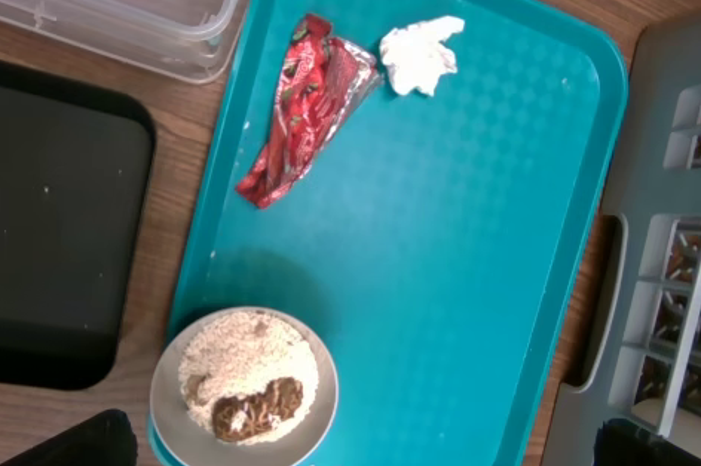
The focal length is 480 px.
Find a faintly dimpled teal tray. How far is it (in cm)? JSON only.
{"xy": [413, 251], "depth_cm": 38.1}
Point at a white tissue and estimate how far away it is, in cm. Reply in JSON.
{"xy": [416, 57], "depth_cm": 33.7}
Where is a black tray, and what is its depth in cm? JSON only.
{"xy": [24, 146], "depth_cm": 30.8}
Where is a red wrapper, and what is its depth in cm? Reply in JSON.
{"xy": [330, 77], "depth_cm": 32.9}
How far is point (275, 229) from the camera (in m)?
0.353
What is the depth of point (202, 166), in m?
0.337
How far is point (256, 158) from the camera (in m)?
0.341
